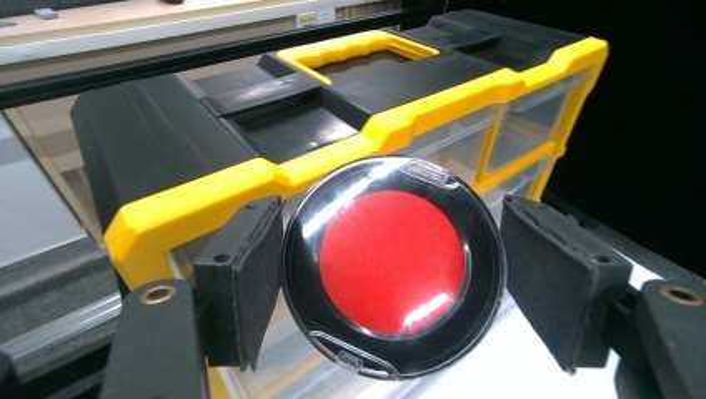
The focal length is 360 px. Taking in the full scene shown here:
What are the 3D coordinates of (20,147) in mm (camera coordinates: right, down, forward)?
(-1010, -161, 1090)

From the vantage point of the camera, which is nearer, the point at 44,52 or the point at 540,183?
the point at 540,183

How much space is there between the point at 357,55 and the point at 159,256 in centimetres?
24.4

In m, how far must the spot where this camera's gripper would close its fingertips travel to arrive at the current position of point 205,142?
0.11

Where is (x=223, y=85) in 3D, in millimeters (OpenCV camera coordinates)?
(-88, -78, 246)

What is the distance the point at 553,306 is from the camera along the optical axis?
0.256 ft

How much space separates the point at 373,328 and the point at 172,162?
13.2cm

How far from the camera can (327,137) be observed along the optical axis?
0.656 feet

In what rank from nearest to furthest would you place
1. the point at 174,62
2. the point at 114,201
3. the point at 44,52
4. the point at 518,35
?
1. the point at 114,201
2. the point at 518,35
3. the point at 174,62
4. the point at 44,52

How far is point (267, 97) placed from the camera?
22.3 cm

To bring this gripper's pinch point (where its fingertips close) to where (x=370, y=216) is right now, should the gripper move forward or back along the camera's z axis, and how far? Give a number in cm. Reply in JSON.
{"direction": "back", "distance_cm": 2.5}

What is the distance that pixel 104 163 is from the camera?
167 mm

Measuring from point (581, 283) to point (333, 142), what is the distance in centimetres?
14.6

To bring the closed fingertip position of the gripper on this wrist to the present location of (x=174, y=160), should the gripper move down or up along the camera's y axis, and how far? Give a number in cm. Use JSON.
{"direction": "up", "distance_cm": 2.6}

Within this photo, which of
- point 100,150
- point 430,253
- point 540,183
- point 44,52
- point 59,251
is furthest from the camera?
point 59,251

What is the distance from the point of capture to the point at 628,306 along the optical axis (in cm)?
6.8

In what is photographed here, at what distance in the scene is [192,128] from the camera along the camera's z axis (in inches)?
7.49

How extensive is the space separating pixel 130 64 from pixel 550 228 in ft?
3.34

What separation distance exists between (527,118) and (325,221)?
0.32 m

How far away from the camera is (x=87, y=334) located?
45.24 inches

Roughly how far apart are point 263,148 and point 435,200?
0.12 m

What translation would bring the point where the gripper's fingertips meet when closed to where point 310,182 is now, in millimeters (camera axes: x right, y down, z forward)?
(-30, -16, 64)

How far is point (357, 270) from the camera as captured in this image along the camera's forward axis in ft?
0.28

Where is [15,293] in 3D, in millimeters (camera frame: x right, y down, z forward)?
(-1171, 325, 1246)

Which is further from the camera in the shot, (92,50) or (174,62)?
(92,50)

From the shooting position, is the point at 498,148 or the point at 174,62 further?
the point at 174,62

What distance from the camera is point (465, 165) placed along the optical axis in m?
0.30
